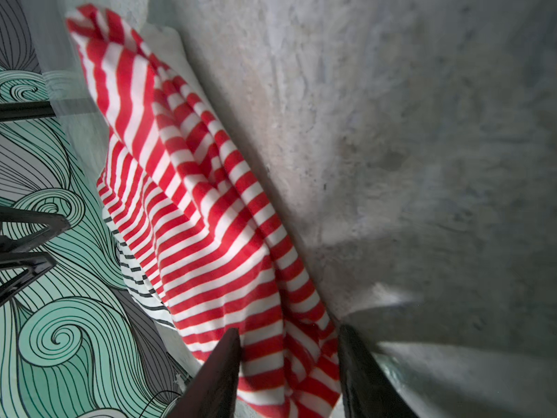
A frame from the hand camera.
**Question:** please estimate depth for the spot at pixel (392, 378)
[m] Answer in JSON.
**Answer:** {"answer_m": 0.084}

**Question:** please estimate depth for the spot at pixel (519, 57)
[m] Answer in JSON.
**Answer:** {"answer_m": 0.040}

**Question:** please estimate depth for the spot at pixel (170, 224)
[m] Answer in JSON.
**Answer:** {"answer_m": 0.126}

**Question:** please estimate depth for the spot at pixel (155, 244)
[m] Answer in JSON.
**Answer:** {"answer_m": 0.137}

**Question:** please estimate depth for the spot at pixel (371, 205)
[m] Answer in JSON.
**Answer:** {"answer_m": 0.068}

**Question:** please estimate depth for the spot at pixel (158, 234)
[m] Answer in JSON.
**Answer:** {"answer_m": 0.128}

